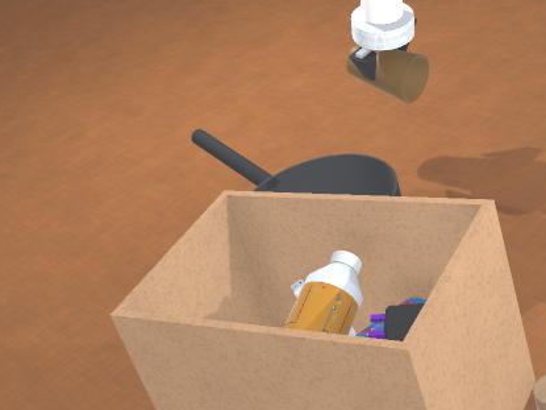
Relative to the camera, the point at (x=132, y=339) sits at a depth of 3.1 feet.
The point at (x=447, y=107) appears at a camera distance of 5.1 feet.
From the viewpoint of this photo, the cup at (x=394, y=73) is 4.4 feet away.
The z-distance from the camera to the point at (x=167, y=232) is 4.9 feet.
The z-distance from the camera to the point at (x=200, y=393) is 3.1 feet.
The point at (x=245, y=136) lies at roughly 5.5 feet from the camera.
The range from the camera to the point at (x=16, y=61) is 7.8 feet.
